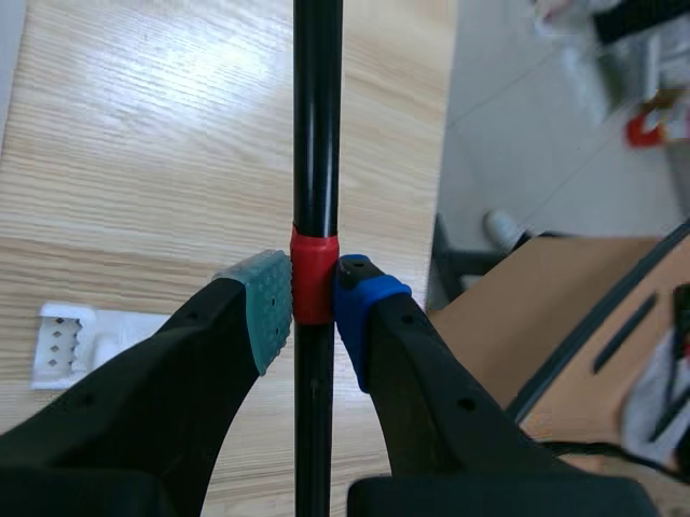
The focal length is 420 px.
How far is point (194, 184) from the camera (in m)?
0.29
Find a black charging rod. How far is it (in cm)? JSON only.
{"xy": [318, 129], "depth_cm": 10.0}
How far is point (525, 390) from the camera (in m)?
0.52
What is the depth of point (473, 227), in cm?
147.5
